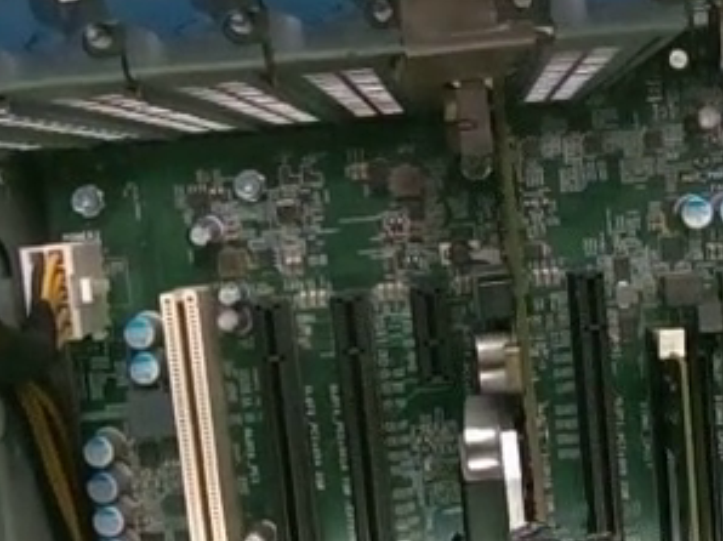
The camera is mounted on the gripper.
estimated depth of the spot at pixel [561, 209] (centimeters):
24.6
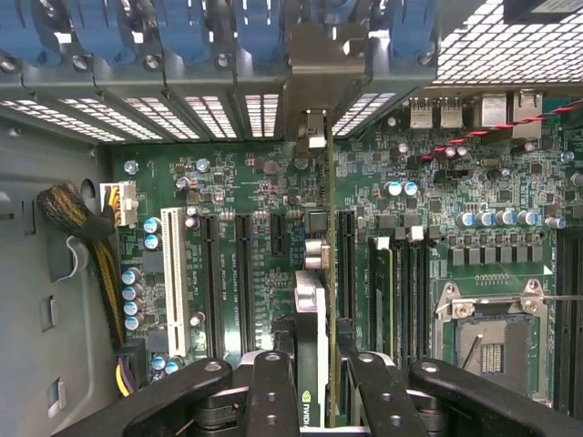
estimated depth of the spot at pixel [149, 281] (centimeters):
21.4
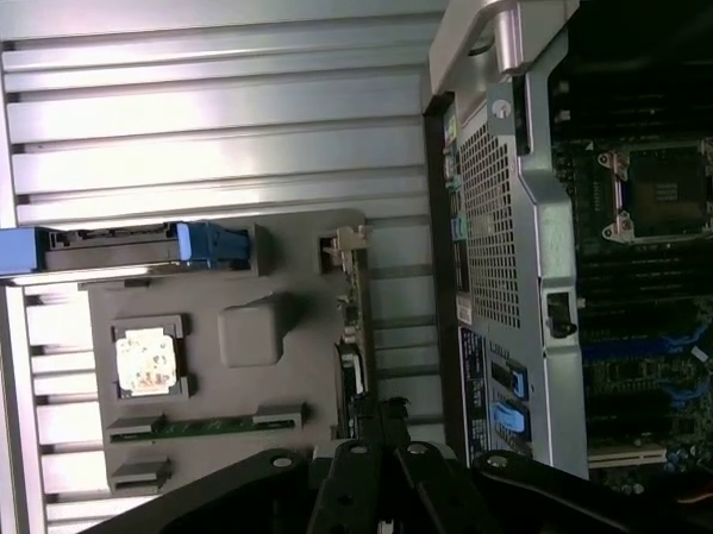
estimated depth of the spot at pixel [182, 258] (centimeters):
20.4
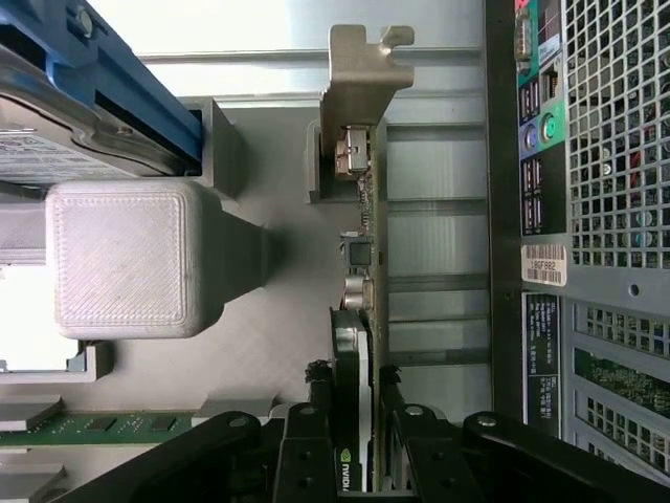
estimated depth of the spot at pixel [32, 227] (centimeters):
20.5
